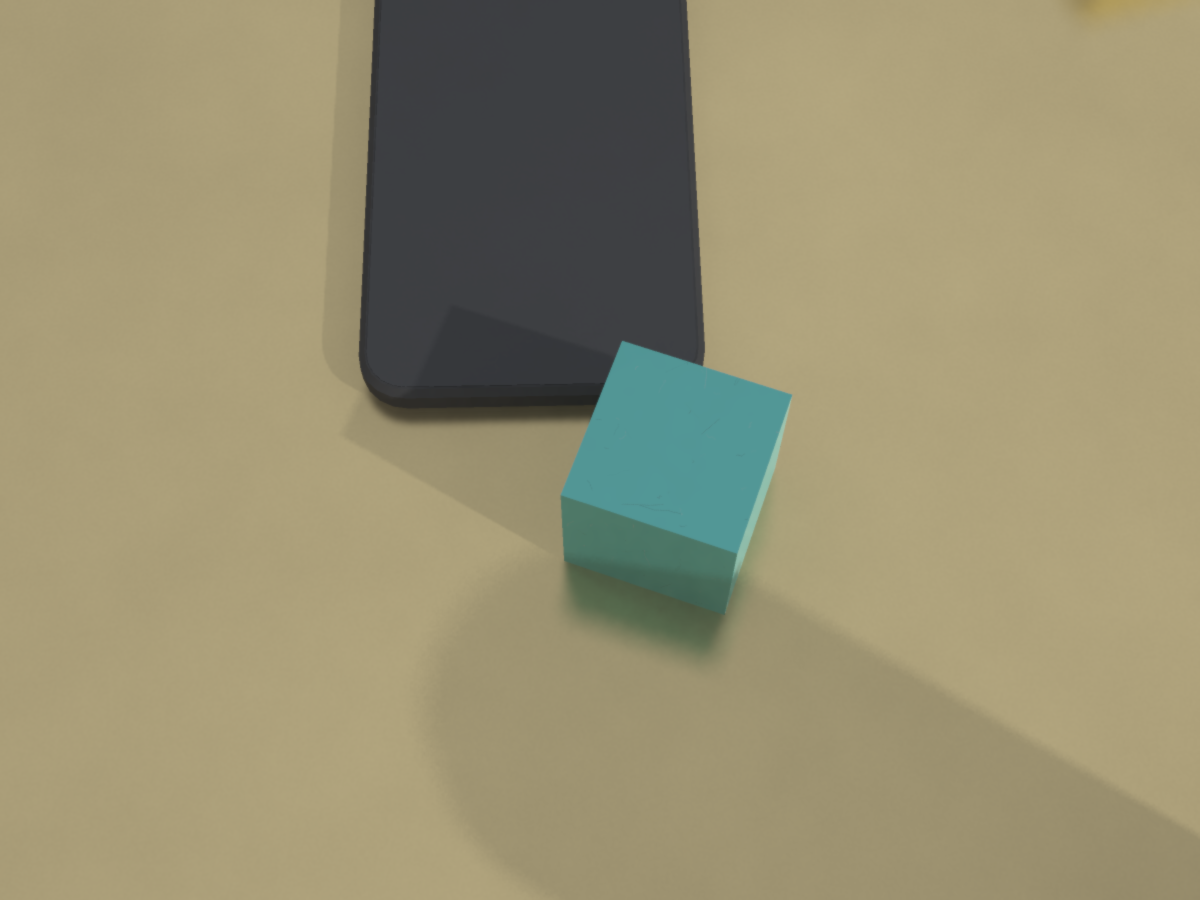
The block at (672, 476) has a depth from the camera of 32.4 cm.
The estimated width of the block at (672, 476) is 3.7 cm.
